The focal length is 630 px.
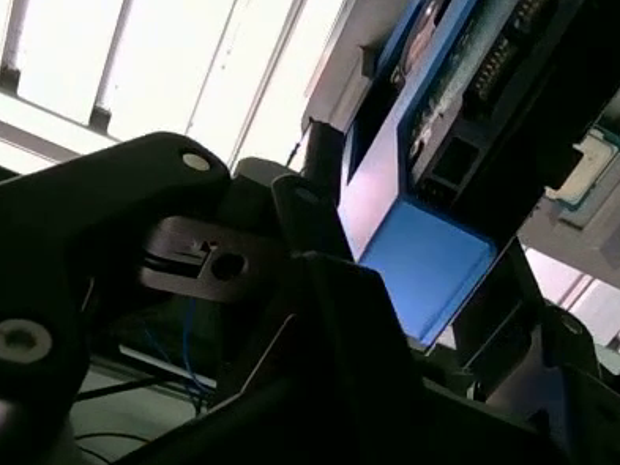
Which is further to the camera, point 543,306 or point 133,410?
point 133,410

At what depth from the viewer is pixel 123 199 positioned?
0.301 ft

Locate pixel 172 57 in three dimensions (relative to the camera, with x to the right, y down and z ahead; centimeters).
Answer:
(-5.6, -7.2, 26.3)

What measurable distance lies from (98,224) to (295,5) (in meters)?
0.19

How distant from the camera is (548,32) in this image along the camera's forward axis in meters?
0.10

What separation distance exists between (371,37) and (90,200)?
0.18m

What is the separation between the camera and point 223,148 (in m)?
0.28

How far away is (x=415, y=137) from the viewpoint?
0.425 ft

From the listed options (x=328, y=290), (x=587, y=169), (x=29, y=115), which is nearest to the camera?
(x=328, y=290)

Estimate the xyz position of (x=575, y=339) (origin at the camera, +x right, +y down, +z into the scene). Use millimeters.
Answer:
(50, 20, 114)

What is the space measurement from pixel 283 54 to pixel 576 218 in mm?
144

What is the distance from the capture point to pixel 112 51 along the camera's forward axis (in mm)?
264

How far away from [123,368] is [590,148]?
1.22 meters

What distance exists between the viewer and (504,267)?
129 millimetres

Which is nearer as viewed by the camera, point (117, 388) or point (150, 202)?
point (150, 202)

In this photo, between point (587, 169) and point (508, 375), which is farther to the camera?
point (587, 169)

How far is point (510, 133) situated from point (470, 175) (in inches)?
0.40

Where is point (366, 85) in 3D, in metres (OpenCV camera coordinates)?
(0.022, -0.056, 0.237)

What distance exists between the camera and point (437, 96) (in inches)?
5.07

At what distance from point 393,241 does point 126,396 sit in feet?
4.33

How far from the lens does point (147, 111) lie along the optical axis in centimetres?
27.6

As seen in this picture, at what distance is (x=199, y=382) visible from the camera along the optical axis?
1.12 m

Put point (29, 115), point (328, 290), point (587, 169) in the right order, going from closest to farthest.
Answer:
point (328, 290)
point (587, 169)
point (29, 115)
